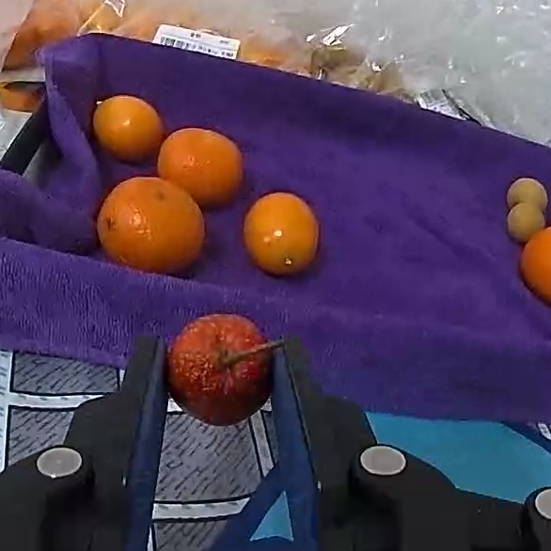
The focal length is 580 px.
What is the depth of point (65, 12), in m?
0.374
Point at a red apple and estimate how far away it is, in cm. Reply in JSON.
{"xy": [218, 381], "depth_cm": 10.8}
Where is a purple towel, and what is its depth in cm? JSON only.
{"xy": [480, 338], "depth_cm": 18.5}
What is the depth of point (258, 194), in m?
0.285
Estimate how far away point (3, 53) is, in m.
0.287
